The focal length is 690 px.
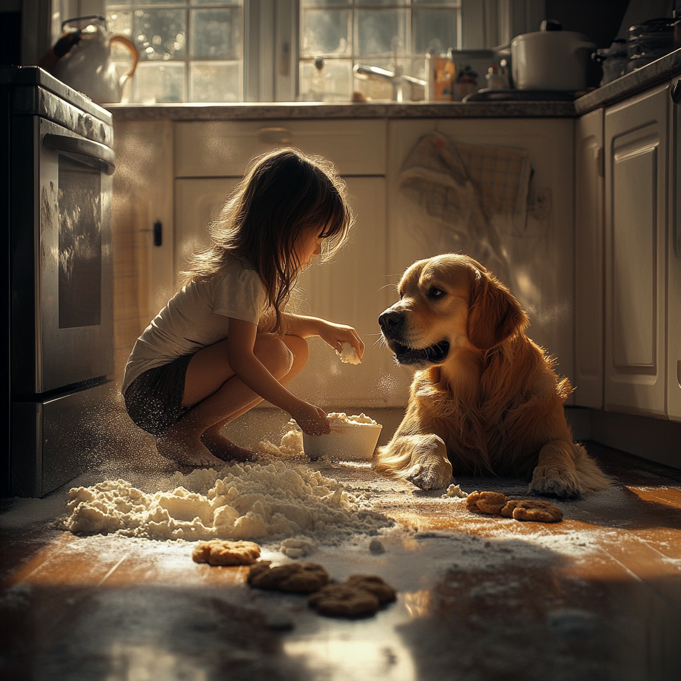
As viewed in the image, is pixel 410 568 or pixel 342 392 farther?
pixel 342 392

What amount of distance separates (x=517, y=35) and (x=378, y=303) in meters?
1.47

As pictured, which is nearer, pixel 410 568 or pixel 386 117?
pixel 410 568

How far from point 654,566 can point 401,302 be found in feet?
3.12

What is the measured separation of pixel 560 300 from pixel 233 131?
1.37m

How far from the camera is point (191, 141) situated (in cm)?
257

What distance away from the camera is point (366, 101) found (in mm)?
2939

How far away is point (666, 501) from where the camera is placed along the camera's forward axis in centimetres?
158

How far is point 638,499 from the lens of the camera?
5.25 feet

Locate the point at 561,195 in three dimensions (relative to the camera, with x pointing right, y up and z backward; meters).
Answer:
(0.82, 0.54, -2.54)

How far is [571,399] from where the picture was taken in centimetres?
256

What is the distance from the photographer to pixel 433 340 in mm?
1822

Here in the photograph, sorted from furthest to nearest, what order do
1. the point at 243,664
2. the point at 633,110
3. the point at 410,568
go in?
1. the point at 633,110
2. the point at 410,568
3. the point at 243,664

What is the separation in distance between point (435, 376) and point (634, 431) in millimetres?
885

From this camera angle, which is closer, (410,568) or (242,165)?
(410,568)

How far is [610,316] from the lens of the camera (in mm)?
2316

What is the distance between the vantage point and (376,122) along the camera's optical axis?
255 cm

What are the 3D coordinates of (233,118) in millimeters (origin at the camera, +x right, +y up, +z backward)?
(-398, 825, -2559)

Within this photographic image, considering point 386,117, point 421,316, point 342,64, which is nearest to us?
point 421,316

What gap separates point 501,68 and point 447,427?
1.73m

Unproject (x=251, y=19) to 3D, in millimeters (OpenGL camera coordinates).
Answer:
(-404, 1461, -3143)

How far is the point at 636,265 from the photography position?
2.16 meters

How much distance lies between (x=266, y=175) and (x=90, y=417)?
811mm
